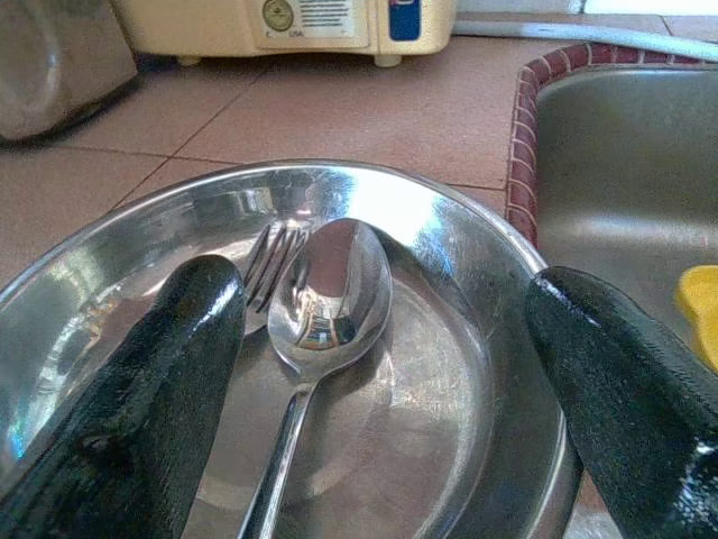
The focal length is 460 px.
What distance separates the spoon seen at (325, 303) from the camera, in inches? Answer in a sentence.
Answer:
Looking through the camera, the spoon seen at (325, 303) is about 5.6 inches away.
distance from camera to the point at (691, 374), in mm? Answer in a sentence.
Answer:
The range from the camera to the point at (691, 374) is 63 millimetres.
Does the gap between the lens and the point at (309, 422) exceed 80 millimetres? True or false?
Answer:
True.
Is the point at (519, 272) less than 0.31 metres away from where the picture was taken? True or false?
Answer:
True.
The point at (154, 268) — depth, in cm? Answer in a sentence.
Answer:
In this image, the depth of the point at (154, 268) is roughly 16.7 centimetres.
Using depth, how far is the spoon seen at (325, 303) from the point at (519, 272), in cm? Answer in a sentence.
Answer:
The point at (519, 272) lies at a distance from the spoon seen at (325, 303) of about 5.9 centimetres.
